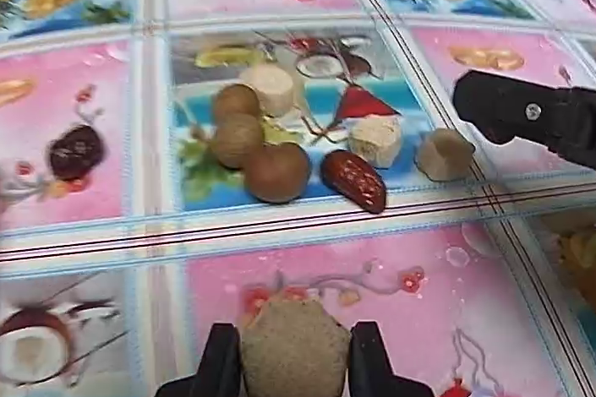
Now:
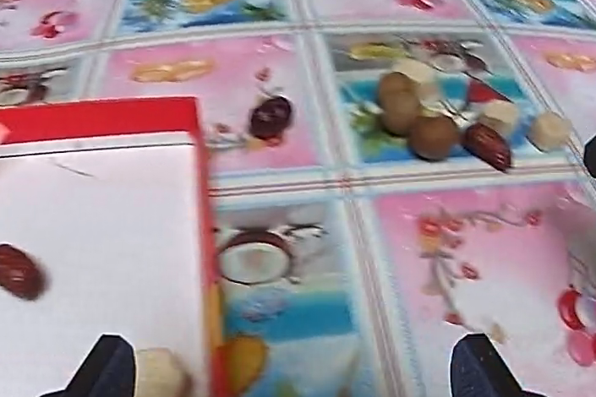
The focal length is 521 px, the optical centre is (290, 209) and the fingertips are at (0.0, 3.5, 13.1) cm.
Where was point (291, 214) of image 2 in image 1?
[80, 287]
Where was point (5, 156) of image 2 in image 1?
out of view
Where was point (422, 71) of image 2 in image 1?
[280, 79]
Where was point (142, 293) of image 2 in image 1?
out of view
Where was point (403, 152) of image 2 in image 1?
[238, 193]
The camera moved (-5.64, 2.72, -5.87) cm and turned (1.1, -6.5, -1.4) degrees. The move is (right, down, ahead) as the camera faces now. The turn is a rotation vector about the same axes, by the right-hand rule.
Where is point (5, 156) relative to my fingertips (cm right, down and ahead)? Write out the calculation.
Same point in image 1: out of view, so can't triangulate
Estimated depth ~ 25.0 cm
Right of the camera ~ -15.4 cm
Down from the camera ~ -2.9 cm
Offset = (right, down, depth) - fingertips = (-15.4, -2.9, 25.0) - (0.0, 3.5, 13.1) = (-15.4, -6.4, 11.9) cm
Between the fingers? no
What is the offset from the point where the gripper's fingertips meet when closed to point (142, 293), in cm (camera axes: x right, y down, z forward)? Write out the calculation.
Same point in image 1: out of view, so can't triangulate
Estimated depth ~ 20.4 cm
Right of the camera ~ -6.0 cm
Down from the camera ~ 3.4 cm
Offset = (right, down, depth) - fingertips = (-6.0, 3.4, 20.4) - (0.0, 3.5, 13.1) = (-6.0, -0.1, 7.3) cm
Between the fingers? no
